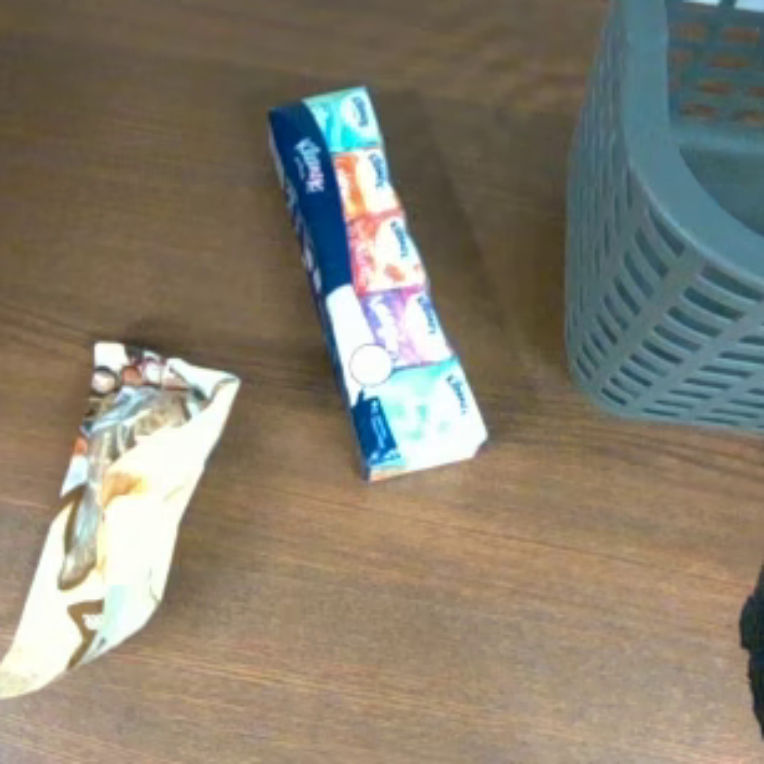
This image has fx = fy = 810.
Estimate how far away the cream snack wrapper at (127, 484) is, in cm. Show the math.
True size ≈ 18.2 cm
Edges: (63, 674), (169, 360)
Size in the image = √((169 - 63)² + (674 - 360)²) = 331 px
Distance = focal length · true size / size in the image = 810 · 18.2 / 331 = 44.5 cm
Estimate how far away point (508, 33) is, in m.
0.673
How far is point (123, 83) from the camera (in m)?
0.648
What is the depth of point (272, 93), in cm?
64.4
